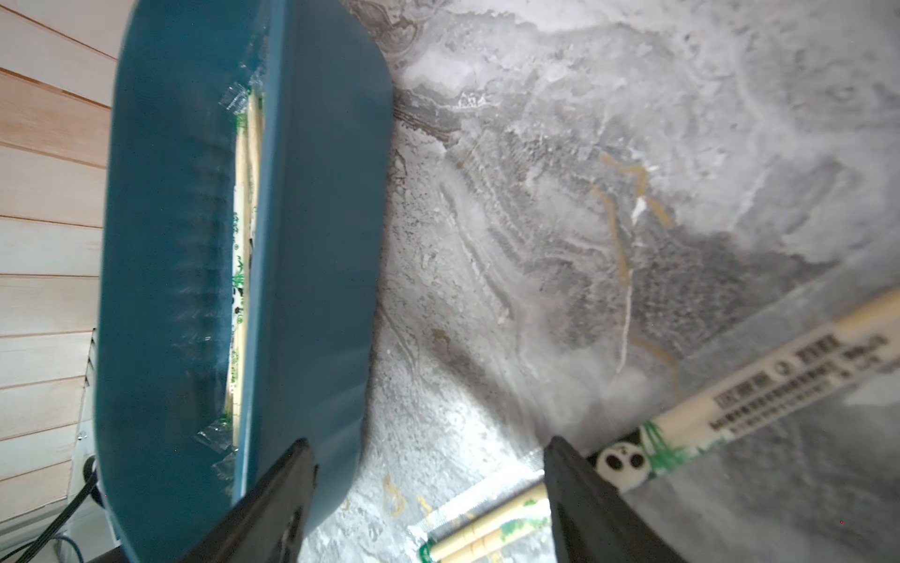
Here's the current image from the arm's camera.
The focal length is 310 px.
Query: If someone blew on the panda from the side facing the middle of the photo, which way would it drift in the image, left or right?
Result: right
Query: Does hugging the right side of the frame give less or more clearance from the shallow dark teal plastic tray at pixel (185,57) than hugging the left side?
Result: more
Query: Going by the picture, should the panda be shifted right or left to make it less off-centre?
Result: left
